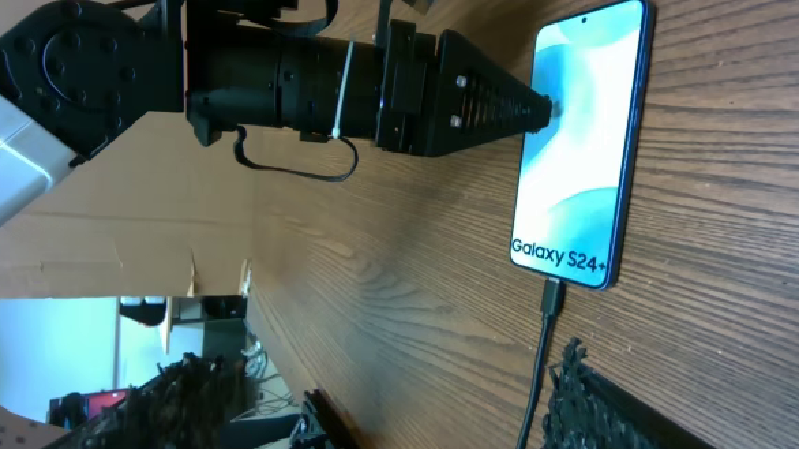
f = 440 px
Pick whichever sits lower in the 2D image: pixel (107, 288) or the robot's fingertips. The robot's fingertips.
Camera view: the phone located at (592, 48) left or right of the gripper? Right.
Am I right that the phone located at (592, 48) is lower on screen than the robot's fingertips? No.
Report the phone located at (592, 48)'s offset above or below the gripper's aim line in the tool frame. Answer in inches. Up by 2.2in.
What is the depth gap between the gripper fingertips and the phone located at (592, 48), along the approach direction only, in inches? 7.8in.
